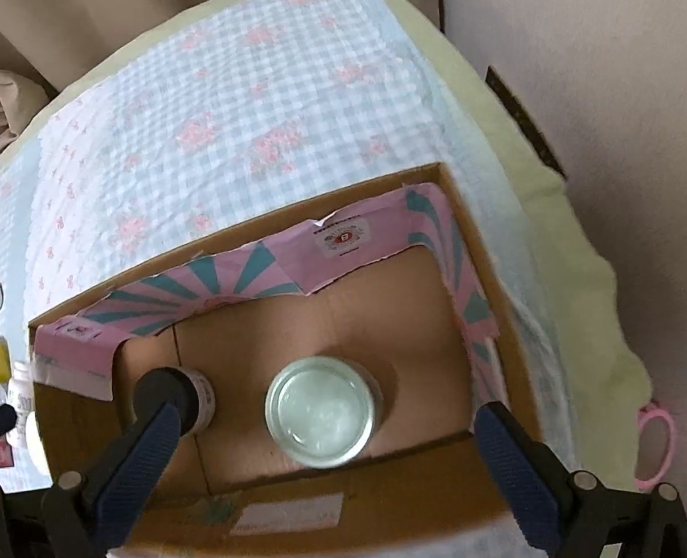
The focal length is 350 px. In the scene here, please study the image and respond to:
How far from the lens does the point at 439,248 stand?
0.212 metres

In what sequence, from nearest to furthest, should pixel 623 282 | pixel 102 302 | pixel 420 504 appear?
pixel 420 504
pixel 102 302
pixel 623 282

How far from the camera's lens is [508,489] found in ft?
0.244

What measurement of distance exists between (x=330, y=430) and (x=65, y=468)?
21.2 cm

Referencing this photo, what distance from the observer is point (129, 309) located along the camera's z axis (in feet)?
0.697

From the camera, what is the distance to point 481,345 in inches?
6.71

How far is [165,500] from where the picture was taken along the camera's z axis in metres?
0.225

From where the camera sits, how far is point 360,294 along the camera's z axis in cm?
24.6

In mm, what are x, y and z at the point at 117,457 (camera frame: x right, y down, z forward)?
(-56, 44, 65)

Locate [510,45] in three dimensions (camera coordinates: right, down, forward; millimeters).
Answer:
(263, -368, 408)

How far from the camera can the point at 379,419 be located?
0.725 feet

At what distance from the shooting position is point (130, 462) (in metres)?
0.067

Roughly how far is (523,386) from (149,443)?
143 millimetres

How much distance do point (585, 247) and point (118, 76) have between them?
0.633 metres

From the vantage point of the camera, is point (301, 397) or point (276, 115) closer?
point (301, 397)

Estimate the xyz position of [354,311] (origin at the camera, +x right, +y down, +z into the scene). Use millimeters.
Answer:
(8, 22, 244)

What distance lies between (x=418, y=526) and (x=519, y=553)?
146 mm

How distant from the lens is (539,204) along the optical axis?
10.29 inches

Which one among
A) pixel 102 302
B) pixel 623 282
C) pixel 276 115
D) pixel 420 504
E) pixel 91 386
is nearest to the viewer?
pixel 420 504

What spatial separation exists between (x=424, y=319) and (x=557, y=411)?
119mm

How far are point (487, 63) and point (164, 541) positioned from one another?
2.460ft

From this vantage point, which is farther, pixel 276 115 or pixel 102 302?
pixel 276 115
